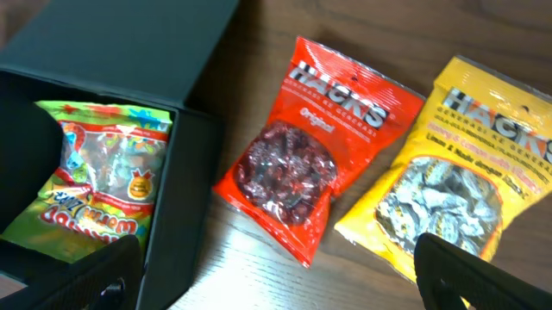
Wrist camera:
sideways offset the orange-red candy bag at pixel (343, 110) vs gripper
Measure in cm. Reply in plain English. Something like 5.6 centimetres to the right.
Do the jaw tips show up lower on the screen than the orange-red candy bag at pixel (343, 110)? Yes.
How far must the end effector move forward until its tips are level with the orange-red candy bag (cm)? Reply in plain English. 15.0 centimetres from the fingertips.
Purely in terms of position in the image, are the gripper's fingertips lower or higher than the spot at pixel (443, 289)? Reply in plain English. In the image, the gripper's fingertips appear higher than the spot at pixel (443, 289).
